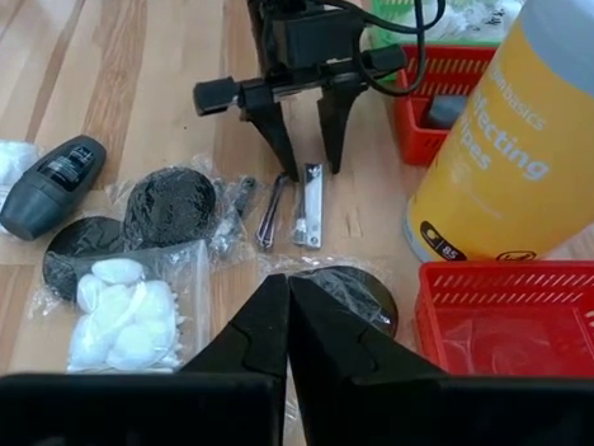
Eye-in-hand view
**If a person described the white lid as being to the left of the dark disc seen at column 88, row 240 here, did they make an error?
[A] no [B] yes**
B

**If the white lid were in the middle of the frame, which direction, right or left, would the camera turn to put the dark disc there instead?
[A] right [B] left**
B

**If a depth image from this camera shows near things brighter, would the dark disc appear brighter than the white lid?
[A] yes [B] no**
B

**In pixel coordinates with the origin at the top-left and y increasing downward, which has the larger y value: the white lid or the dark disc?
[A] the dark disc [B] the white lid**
A

